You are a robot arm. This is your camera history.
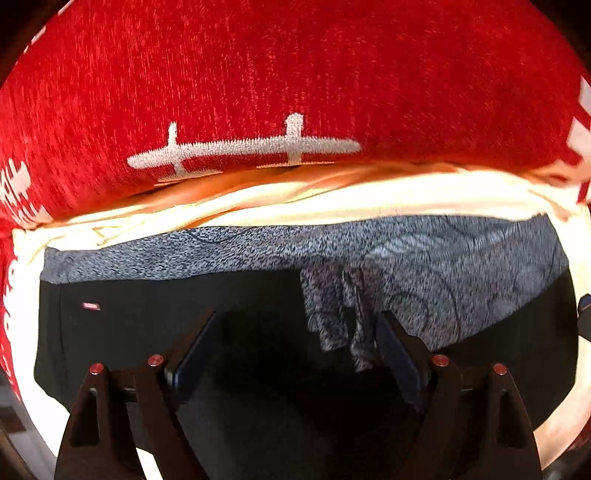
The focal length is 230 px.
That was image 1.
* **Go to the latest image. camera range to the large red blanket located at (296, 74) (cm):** 6.6
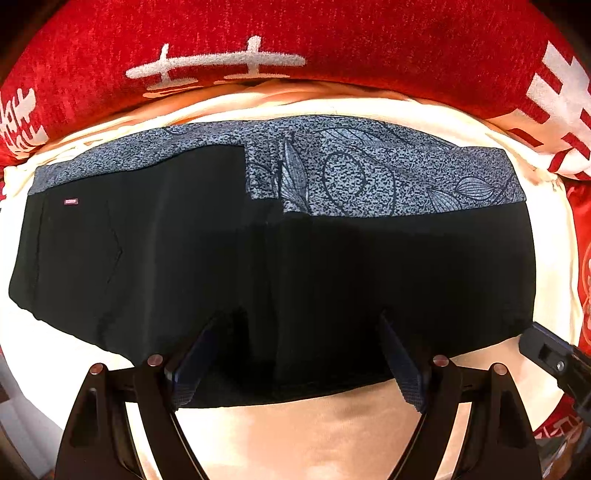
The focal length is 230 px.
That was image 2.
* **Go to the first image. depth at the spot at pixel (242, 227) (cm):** 13.5
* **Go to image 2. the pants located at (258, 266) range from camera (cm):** 12.3
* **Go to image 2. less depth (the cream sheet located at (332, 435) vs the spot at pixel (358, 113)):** cream sheet located at (332, 435)
